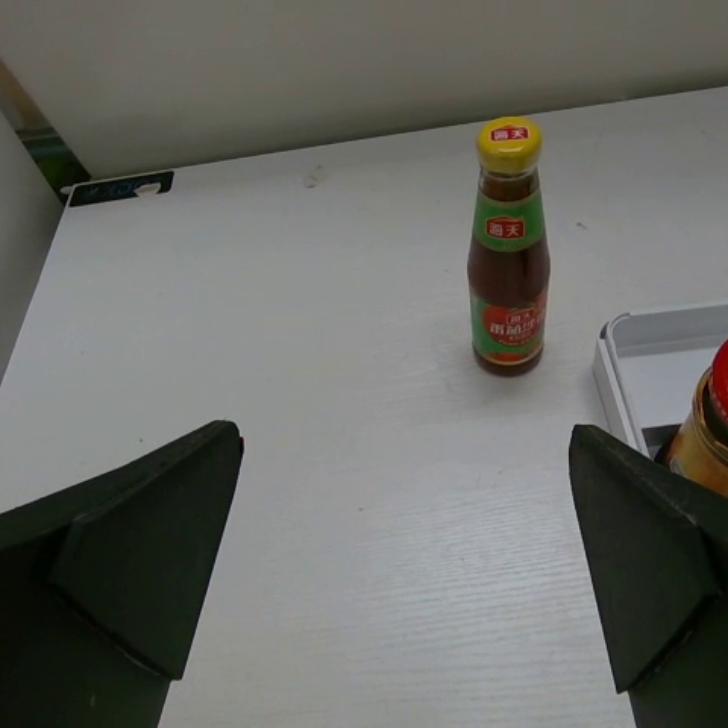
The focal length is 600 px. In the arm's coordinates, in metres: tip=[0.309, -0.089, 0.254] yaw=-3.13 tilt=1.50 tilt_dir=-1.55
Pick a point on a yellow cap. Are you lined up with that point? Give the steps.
Yellow cap: at (510, 140)
Going straight down, the gripper lands at: (447, 639)
Gap right in the image ≈ 0.044 m
Gap up in the image ≈ 0.194 m
Image right, in the arm's axes = (cos(yaw), sin(yaw)) = (cos(-3.13), sin(-3.13)) = (-1.000, -0.012)
Image up, in the arm's axes = (-sin(yaw), cos(yaw)) = (0.012, -1.000)
Move = gap right × image right + gap up × image up = 0.044 × (-1.000, -0.012) + 0.194 × (0.012, -1.000) = (-0.042, -0.195) m
Goal = tip + move = (0.309, -0.089) + (-0.042, -0.195) = (0.267, -0.284) m
Distance to move = √((-0.042)² + (-0.195)²) = 0.199 m
Lined up (within 0.02 m)? 0.199 ≥ 0.02, so no
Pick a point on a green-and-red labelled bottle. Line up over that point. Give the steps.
Green-and-red labelled bottle: at (510, 266)
Going straight down, the gripper lands at: (447, 639)
Gap right in the image ≈ 0.046 m
Gap up in the image ≈ 0.180 m
Image right, in the arm's axes = (cos(yaw), sin(yaw)) = (cos(-3.13), sin(-3.13)) = (-1.000, -0.012)
Image up, in the arm's axes = (-sin(yaw), cos(yaw)) = (0.012, -1.000)
Move = gap right × image right + gap up × image up = 0.046 × (-1.000, -0.012) + 0.180 × (0.012, -1.000) = (-0.044, -0.181) m
Goal = tip + move = (0.309, -0.089) + (-0.044, -0.181) = (0.265, -0.270) m
Distance to move = √((-0.044)² + (-0.181)²) = 0.186 m
Lined up before moving (within 0.02 m)? 0.186 ≥ 0.02, so no
